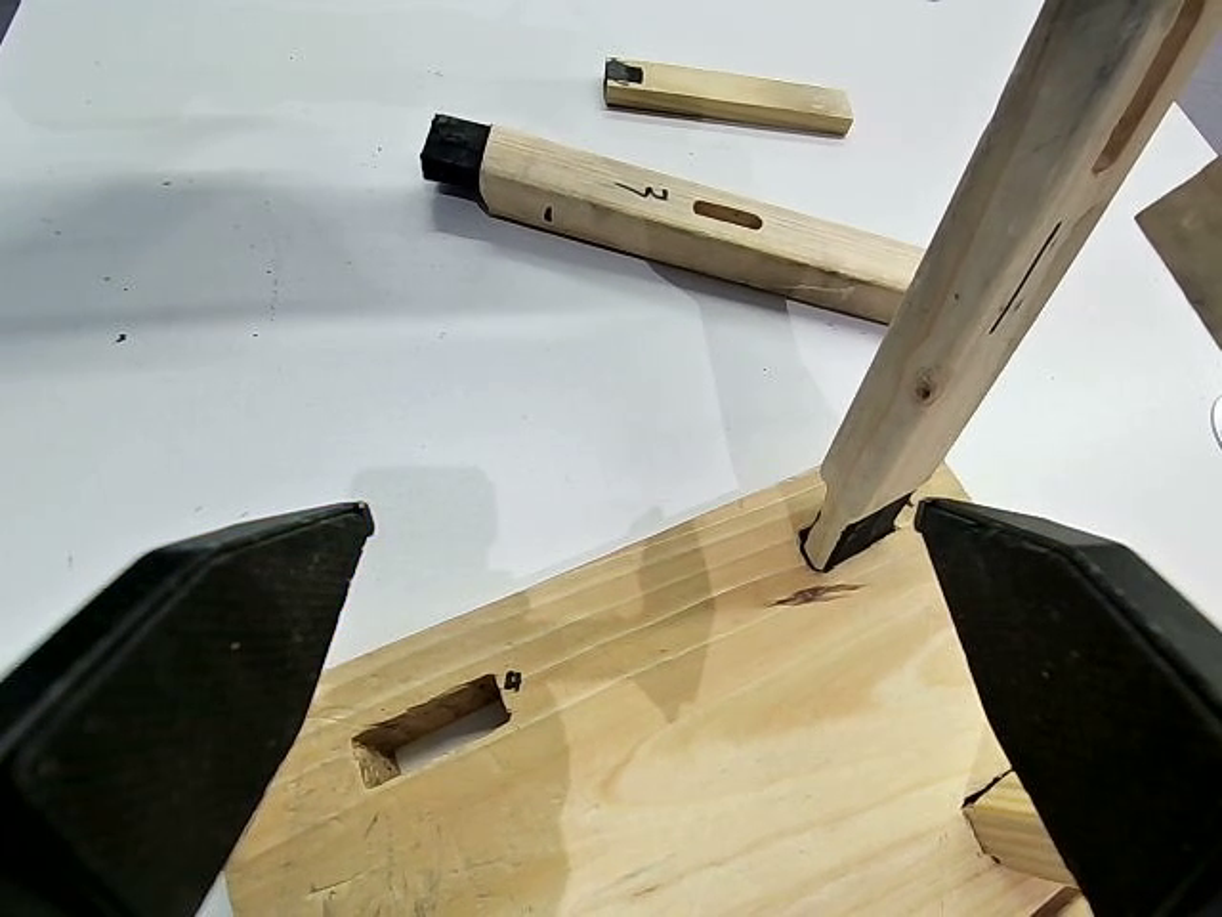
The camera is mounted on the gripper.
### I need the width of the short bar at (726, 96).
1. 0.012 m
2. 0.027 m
2. 0.027 m

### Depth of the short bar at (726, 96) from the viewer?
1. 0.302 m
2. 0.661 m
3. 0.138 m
1. 0.302 m

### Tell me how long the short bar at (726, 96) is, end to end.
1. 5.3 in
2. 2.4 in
1. 5.3 in

